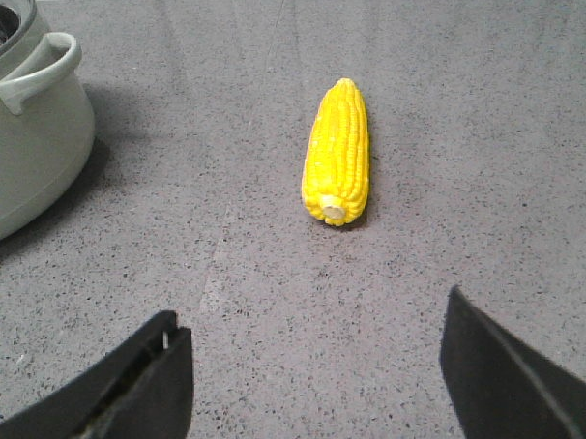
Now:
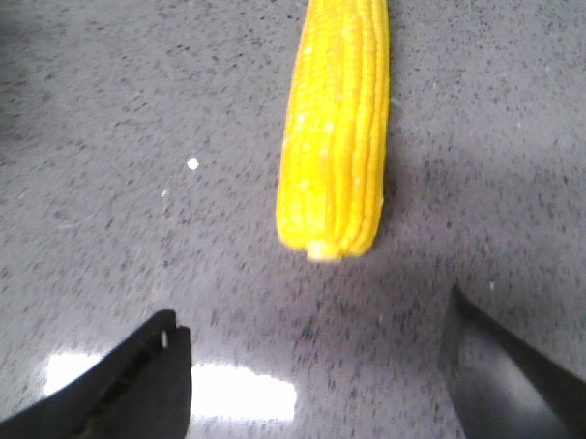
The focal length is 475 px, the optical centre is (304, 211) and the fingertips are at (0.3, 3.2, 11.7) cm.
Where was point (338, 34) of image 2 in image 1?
[336, 107]
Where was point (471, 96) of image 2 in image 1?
[423, 154]
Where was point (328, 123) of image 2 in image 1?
[331, 137]
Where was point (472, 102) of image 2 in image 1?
[424, 157]
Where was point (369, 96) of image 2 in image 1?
[356, 130]
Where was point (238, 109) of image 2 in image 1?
[277, 165]
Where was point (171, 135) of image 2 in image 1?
[234, 178]
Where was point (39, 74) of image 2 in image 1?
[155, 154]
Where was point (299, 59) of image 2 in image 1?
[315, 123]
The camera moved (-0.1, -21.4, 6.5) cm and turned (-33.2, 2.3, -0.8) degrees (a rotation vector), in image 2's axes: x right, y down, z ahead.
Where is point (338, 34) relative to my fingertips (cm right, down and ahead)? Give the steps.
Match in image 1: (336, 107)
Lens distortion: small
Corrected for the turn = (336, 107) rotated by (33.2, -2.3, 0.8) degrees = (330, -272)
Disparity in y = -272 - 34 = -306 px
Pixels from centre = -272 - 211 = -483 px
Depth = (focal length * move down - pixels from centre * move ahead) / disparity = (475 * (-21.4) - (-483) * 6.5) / (-306) = (-10165 - (-3139.5)) / (-306) = -7025.5 / (-306) = 23.0 cm
Right of the camera = (x - centre x) * depth / focal length = (338 - 304) * 23.0 / 475 = 1.6 cm
Down from the camera = (y - centre y) * depth / focal length = (34 - 211) * 23.0 / 475 = -8.6 cm
Offset = (right, down, depth) - fingertips = (1.6, -8.6, 23.0) - (0.3, 3.2, 11.7) = (1.3, -11.8, 11.3) cm
Between the fingers? no
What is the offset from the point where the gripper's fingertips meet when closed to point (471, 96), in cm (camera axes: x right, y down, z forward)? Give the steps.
Match in image 1: (423, 154)
Lens distortion: small
Corrected for the turn = (423, 154) rotated by (33.2, -2.3, 0.8) degrees = (437, -183)
Disparity in y = -183 - 96 = -279 px
Pixels from centre = -183 - 211 = -394 px
Depth = (focal length * move down - pixels from centre * move ahead) / disparity = (475 * (-21.4) - (-394) * 6.5) / (-279) = (-10165 - (-2561)) / (-279) = -7604 / (-279) = 27.3 cm
Right of the camera = (x - centre x) * depth / focal length = (471 - 304) * 27.3 / 475 = 9.6 cm
Down from the camera = (y - centre y) * depth / focal length = (96 - 211) * 27.3 / 475 = -6.6 cm
Offset = (right, down, depth) - fingertips = (9.6, -6.6, 27.3) - (0.3, 3.2, 11.7) = (9.3, -9.8, 15.6) cm
Between the fingers? no
